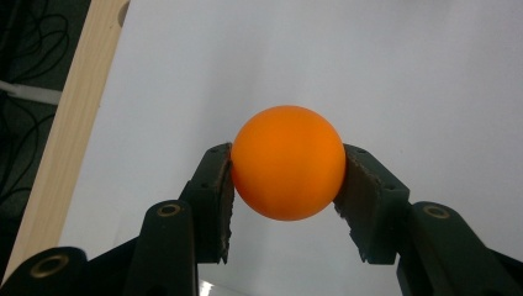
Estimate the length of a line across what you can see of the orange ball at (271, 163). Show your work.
Physical size ≈ 3.4 cm
Opposite edges: (232, 163), (344, 163)
Apparent size = 344 - 232 = 112 px
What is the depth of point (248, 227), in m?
0.29
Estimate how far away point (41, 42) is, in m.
1.36
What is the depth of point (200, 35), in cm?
33.9
